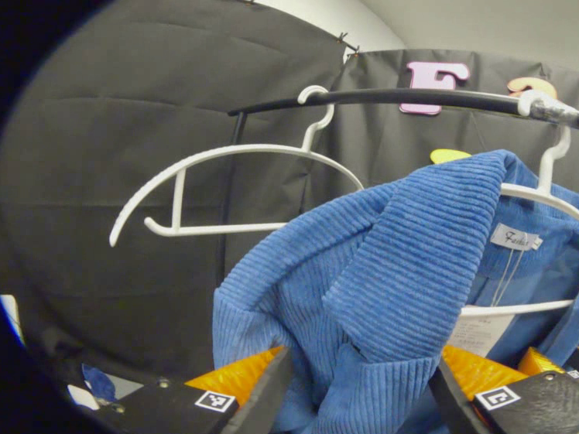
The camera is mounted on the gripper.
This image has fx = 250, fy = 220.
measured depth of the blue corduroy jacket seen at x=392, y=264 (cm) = 10.8
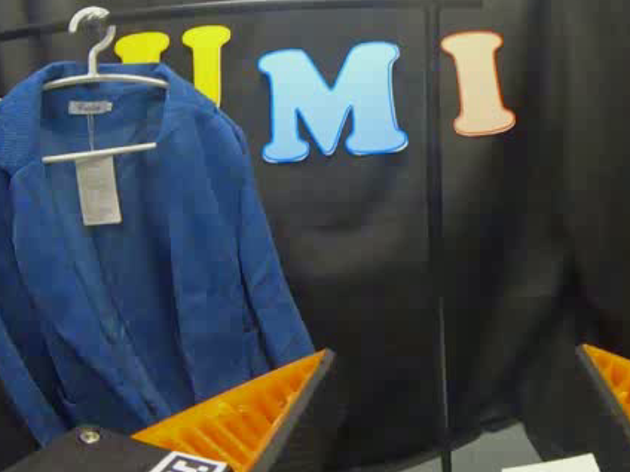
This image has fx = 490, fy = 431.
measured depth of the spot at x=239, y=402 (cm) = 12.9
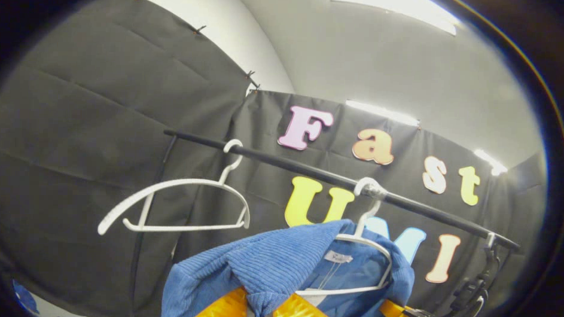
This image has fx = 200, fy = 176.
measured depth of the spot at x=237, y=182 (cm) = 109.9
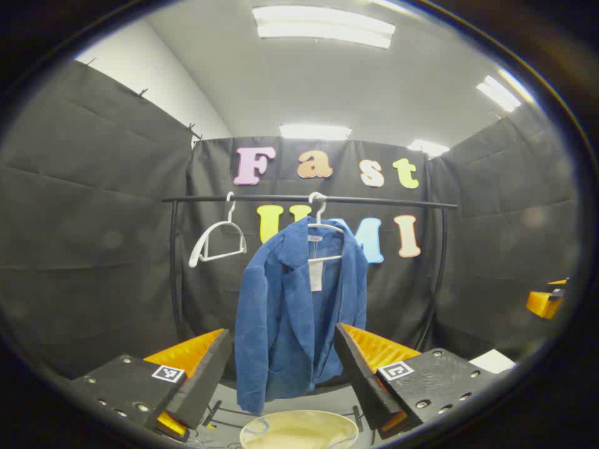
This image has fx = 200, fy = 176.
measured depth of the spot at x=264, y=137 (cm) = 140.7
